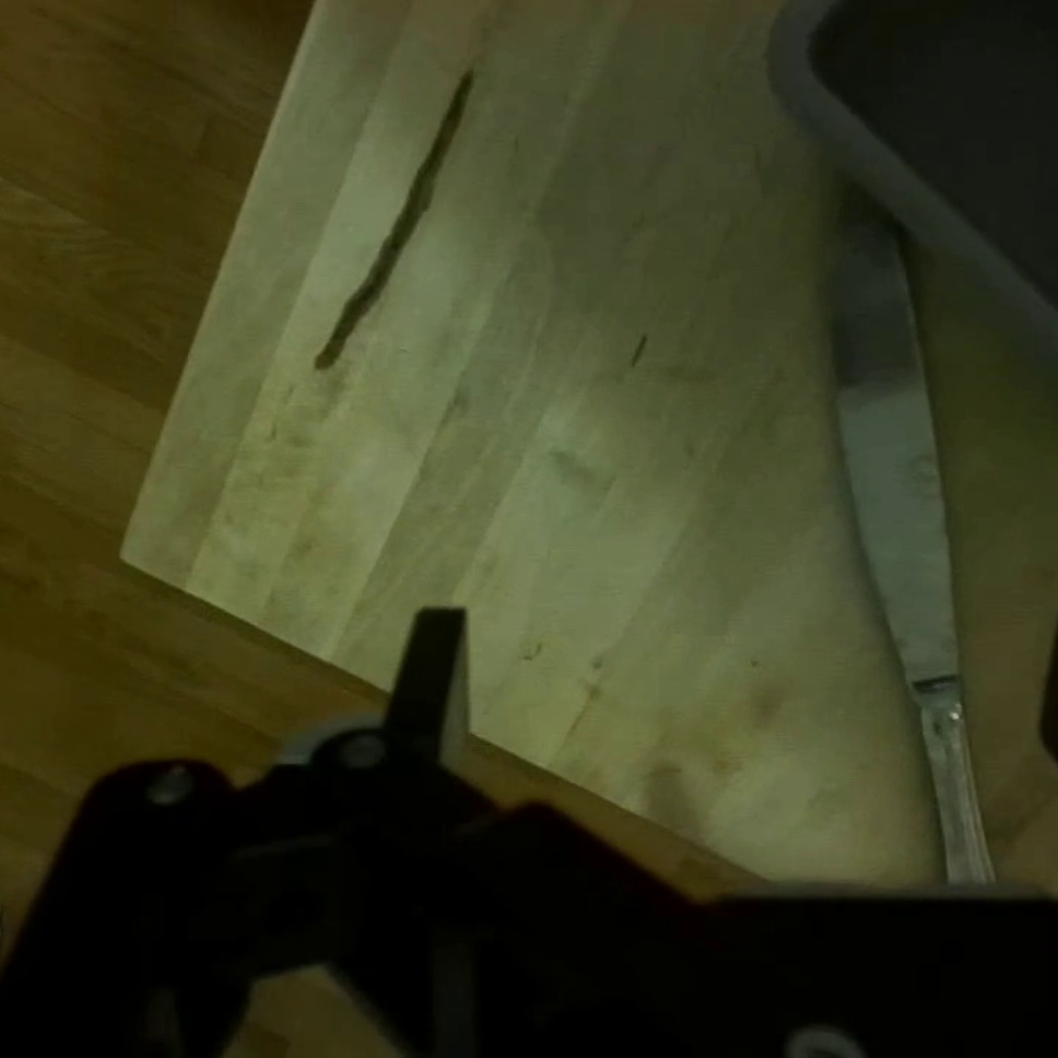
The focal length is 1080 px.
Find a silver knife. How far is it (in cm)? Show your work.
Position in the image: (889, 445)
Edges: (865, 556), (946, 543)
Size in pixels = sqrt((946 - 865)**2 + (556 - 543)**2) = 82 px
Real size ~ 2.0 cm
Distance = focal length * real size / size in pixels = 1080 * 2.0 / 82 = 26.3 cm
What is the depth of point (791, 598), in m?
0.29
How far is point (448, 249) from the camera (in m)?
0.27
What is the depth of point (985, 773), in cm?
29.6
